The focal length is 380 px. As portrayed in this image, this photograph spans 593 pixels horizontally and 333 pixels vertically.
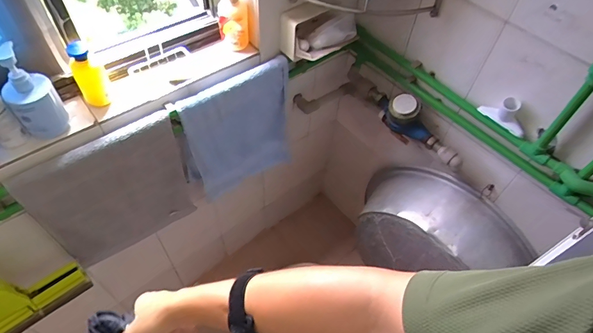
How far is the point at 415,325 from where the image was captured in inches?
11.90

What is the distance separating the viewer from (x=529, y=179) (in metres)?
0.88

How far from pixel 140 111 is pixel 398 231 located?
2.562 feet

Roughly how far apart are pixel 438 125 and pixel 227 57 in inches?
22.71

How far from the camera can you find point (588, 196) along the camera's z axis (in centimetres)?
77.1

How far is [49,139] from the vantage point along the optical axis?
72.3 cm

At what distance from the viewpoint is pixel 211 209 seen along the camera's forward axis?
127.6 cm

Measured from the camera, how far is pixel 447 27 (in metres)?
0.94

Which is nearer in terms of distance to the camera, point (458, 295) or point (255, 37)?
point (458, 295)

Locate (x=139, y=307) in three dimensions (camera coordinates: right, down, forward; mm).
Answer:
(-208, 186, 504)

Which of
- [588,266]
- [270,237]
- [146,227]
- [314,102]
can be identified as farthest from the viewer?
[270,237]

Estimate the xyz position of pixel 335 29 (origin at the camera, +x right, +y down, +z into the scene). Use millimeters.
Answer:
(97, -341, 947)

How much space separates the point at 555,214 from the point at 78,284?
1107mm

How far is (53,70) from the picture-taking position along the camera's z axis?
0.73 metres

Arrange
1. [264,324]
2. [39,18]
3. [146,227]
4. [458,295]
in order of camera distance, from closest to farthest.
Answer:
[458,295]
[264,324]
[39,18]
[146,227]

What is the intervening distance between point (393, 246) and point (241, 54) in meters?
0.74

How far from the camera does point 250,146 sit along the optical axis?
110.2cm

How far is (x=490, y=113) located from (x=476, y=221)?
30.9 centimetres

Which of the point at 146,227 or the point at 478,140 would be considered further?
the point at 146,227

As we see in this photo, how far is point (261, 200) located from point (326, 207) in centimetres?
35.5

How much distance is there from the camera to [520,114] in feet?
2.72

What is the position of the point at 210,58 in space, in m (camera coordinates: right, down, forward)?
(-0.203, -0.254, 0.894)

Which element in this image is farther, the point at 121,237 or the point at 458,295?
the point at 121,237
